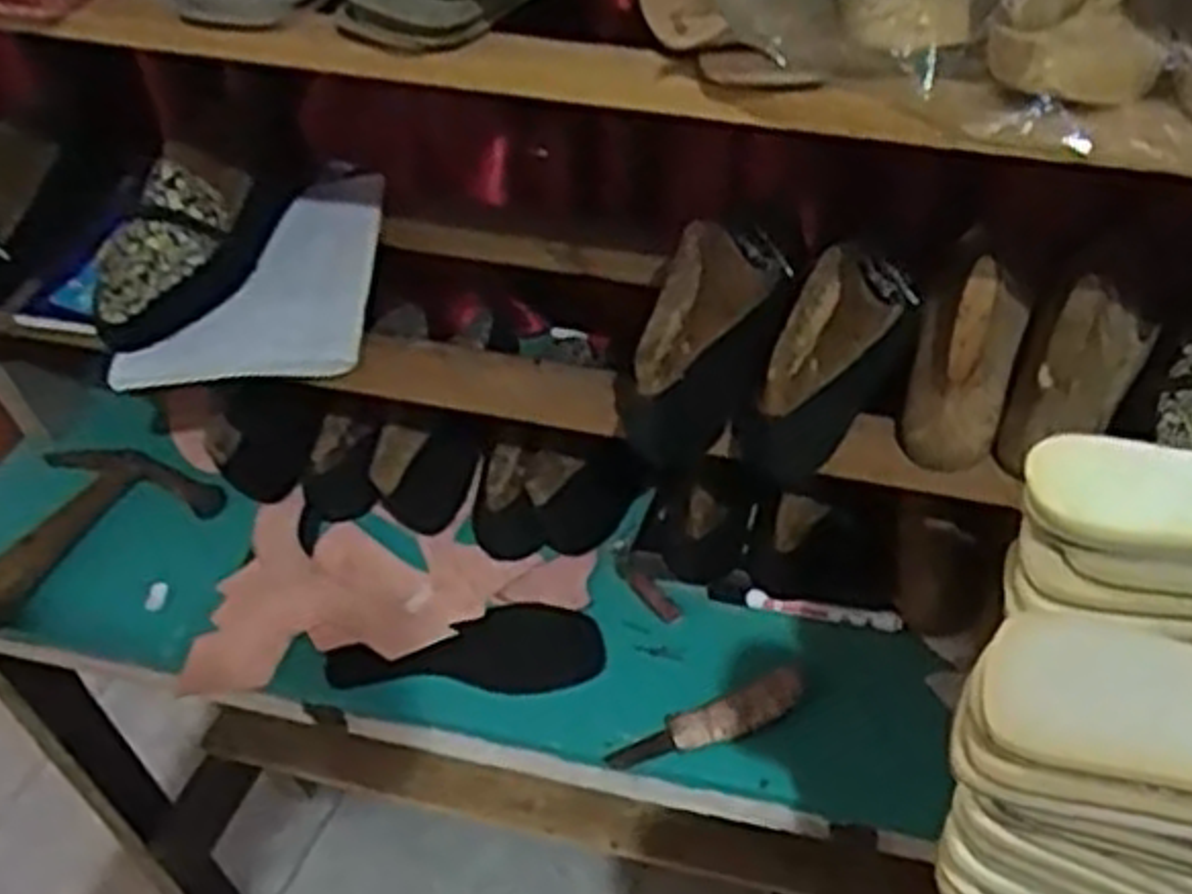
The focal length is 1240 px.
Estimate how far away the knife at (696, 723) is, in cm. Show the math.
Opposite edges: (610, 767), (804, 672)
True size across the line of sight ≈ 15.0 cm
Size in pixels = √((804 − 610)² + (767 − 672)²) = 216 px
Depth = focal length × true size ÷ size in pixels = 1240 × 15.0 ÷ 216 = 86.1 cm
